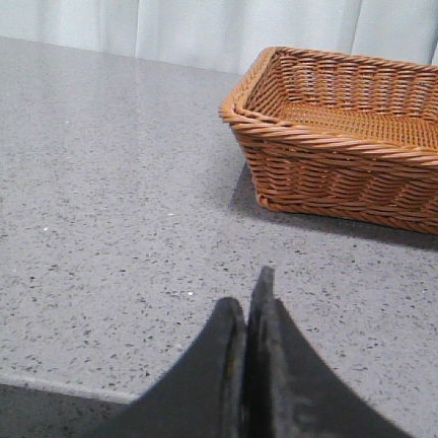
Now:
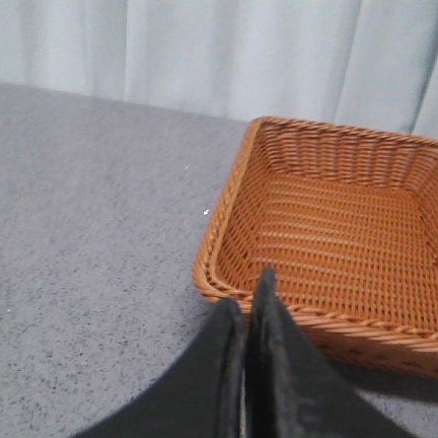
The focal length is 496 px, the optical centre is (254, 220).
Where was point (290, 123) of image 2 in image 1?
[305, 52]
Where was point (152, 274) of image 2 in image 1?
[170, 160]
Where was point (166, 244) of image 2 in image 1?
[183, 143]
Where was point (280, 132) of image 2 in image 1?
[295, 61]
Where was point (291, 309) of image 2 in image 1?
[325, 135]
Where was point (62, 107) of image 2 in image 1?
[74, 57]
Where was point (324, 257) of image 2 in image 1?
hidden
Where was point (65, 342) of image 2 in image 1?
[82, 196]
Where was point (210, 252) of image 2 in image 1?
[236, 102]
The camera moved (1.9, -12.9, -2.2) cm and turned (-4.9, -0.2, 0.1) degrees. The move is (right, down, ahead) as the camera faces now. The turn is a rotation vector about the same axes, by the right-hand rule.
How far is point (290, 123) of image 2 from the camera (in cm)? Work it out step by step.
In image 1: (305, 52)
Lens distortion: small
Without the rotation = (305, 52) rotated by (4.9, 0.2, -0.1) degrees = (308, 3)
Shift in y = 3 - 123 = -120 px
Pixels from centre = 3 - 220 = -217 px
Depth = (focal length × move down - pixels from centre × move ahead) / shift = (496 × (-12.9) - (-217) × (-2.2)) / (-120) = (-6398.4 - 477.4) / (-120) = -6875.8 / (-120) = 57.3 cm
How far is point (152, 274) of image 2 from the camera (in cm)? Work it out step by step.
In image 1: (170, 160)
Lens distortion: small
Without the rotation = (170, 160) rotated by (4.9, 0.2, -0.1) degrees = (170, 117)
Shift in y = 117 - 274 = -157 px
Pixels from centre = 117 - 220 = -103 px
Depth = (focal length × move down - pixels from centre × move ahead) / shift = (496 × (-12.9) - (-103) × (-2.2)) / (-157) = (-6398.4 - 226.6) / (-157) = -6625 / (-157) = 42.2 cm
